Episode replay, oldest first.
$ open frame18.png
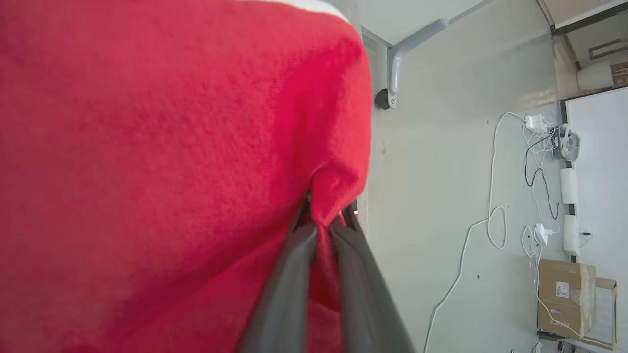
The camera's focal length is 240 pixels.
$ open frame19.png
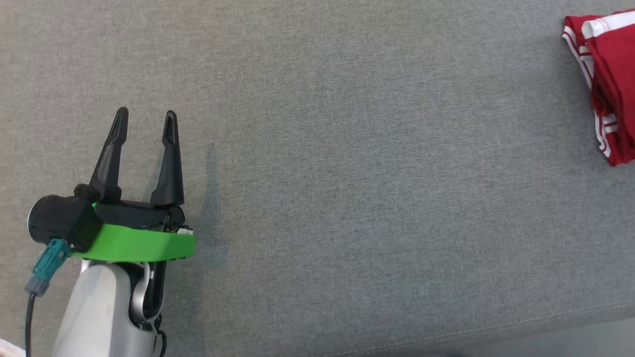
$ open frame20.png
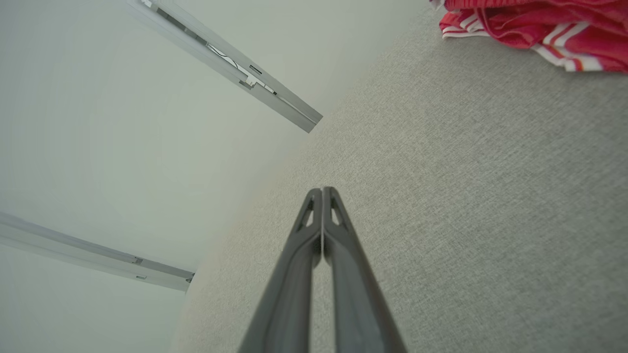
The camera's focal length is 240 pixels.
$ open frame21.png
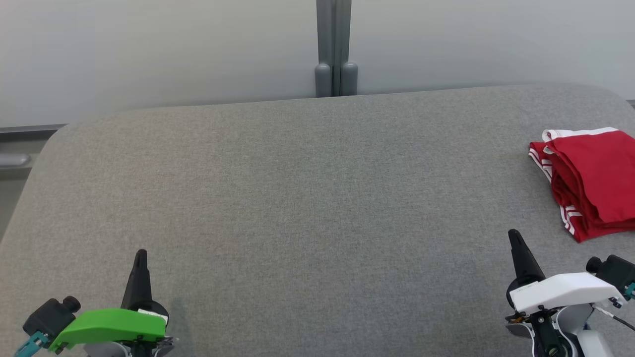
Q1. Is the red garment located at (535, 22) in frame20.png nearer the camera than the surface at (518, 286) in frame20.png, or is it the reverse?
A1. the surface at (518, 286) in frame20.png

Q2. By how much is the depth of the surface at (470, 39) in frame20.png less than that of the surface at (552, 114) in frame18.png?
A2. 1.99 m

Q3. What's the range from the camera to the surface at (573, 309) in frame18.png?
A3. around 1.51 m

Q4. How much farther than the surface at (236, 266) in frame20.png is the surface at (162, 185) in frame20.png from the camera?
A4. around 0.47 m

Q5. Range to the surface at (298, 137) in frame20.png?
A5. around 0.79 m

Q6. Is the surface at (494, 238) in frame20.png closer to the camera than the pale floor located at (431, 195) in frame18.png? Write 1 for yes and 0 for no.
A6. 1

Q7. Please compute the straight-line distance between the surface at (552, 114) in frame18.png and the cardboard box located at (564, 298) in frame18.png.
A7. around 1.67 m

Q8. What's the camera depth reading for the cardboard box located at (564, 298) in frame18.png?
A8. around 1.56 m

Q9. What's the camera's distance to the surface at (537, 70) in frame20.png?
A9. around 0.16 m

